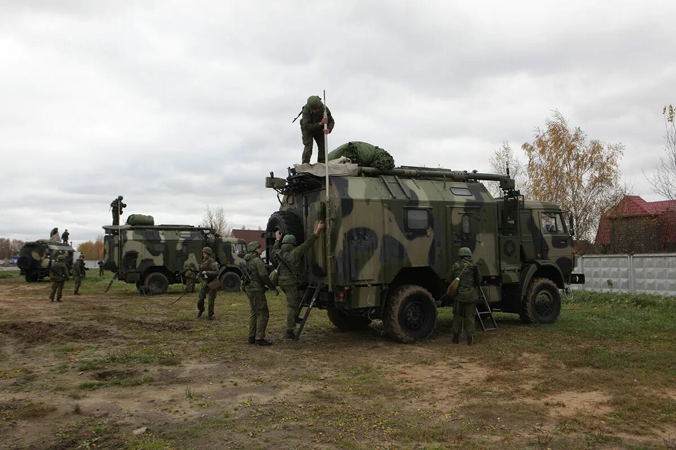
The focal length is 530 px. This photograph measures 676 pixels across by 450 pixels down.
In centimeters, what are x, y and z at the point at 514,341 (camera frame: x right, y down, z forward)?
(306, 202, 920)

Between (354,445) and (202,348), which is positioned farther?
(202,348)

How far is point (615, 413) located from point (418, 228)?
15.6ft

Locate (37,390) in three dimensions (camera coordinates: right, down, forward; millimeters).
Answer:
(-3481, 1921, 6152)

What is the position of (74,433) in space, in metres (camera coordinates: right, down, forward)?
(-2.30, 1.83, 4.63)

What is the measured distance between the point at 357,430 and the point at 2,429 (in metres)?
3.17

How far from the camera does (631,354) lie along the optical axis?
7.83 metres

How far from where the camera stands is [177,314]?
45.2ft

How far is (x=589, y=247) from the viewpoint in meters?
27.5

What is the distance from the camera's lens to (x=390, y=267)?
9055 mm

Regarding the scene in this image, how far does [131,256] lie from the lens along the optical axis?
65.1 feet

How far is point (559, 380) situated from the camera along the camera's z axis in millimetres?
6488

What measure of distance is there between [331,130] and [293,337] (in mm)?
3890

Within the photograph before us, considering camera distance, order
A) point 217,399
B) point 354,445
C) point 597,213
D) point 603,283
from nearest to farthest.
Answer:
point 354,445 < point 217,399 < point 603,283 < point 597,213

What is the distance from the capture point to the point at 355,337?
1002 centimetres

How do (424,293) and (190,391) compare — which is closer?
(190,391)

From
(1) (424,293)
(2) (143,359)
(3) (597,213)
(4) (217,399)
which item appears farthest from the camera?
(3) (597,213)

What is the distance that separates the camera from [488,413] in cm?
526

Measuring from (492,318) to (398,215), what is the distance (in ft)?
10.1

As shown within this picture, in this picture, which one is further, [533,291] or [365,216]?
[533,291]

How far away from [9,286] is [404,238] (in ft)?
85.2

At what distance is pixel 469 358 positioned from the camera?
26.3ft

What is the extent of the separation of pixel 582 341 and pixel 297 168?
18.8 ft
